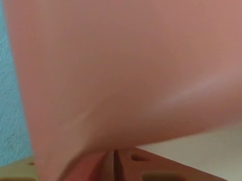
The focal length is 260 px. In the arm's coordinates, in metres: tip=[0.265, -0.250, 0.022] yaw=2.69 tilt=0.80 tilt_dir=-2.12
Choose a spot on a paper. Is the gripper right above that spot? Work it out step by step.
Paper: at (142, 24)
Going straight down, the gripper lands at: (87, 157)
Gap right in the picture: about 0.025 m
Gap up in the picture: about 0.057 m
Picture right, in the arm's axes = (cos(yaw), sin(yaw)) = (cos(2.69), sin(2.69)) = (-0.900, 0.436)
Picture up, in the arm's axes = (-sin(yaw), cos(yaw)) = (-0.436, -0.900)
Move = gap right * picture right + gap up * picture up = 0.025 * (-0.900, 0.436) + 0.057 * (-0.436, -0.900) = (-0.047, -0.040) m
Goal = tip + move = (0.265, -0.250) + (-0.047, -0.040) = (0.218, -0.290) m
Length of the move = sqrt((-0.047)^2 + (-0.040)^2) = 0.062 m
Lined up (within 0.02 m)? 0.062 >= 0.02, so no
